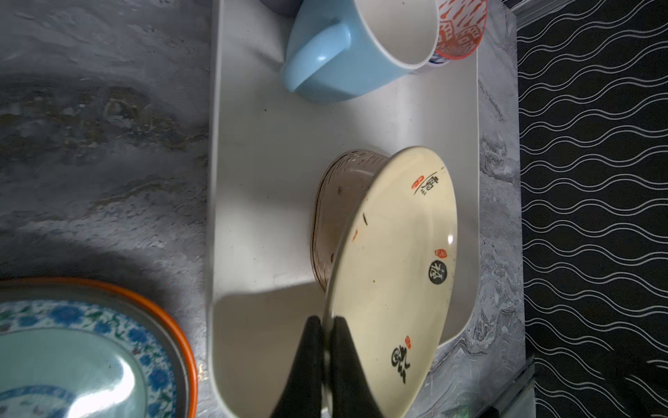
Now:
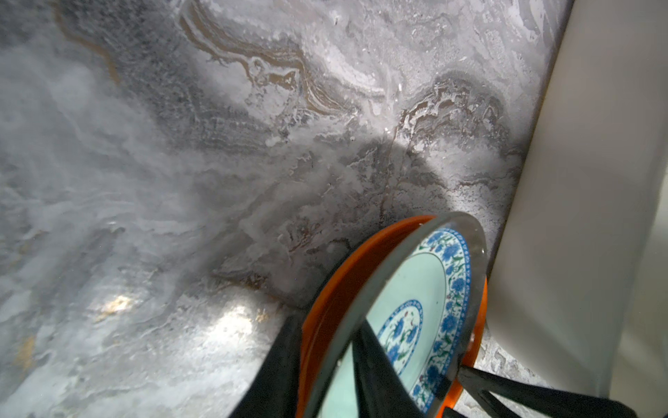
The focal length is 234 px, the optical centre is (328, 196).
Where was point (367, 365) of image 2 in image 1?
on the gripper
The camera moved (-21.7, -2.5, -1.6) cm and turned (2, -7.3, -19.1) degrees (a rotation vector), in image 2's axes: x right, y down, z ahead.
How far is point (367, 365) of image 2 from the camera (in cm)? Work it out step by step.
Same point in image 1: it moves with the camera, so can't triangulate
Depth by eye ≈ 6.9 cm
